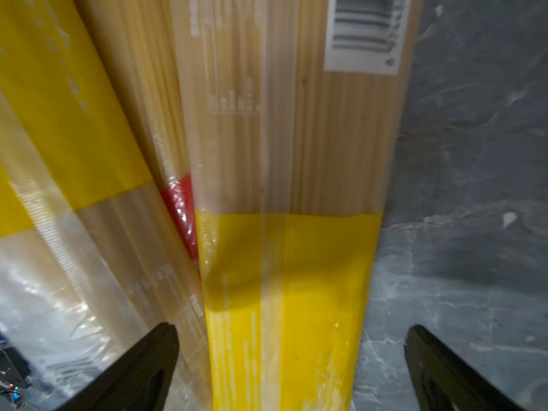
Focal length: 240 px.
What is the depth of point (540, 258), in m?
0.100
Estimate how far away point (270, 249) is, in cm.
9.8
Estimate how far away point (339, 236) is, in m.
0.095
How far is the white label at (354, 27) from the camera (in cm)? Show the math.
Real size ~ 2.4 cm
Edge pixels: (327, 25), (405, 31)
Apparent size = sqrt((405 - 327)**2 + (31 - 25)**2) = 78 px
Distance = focal length * real size / apparent size = 240 * 2.4 / 78 = 7.4 cm
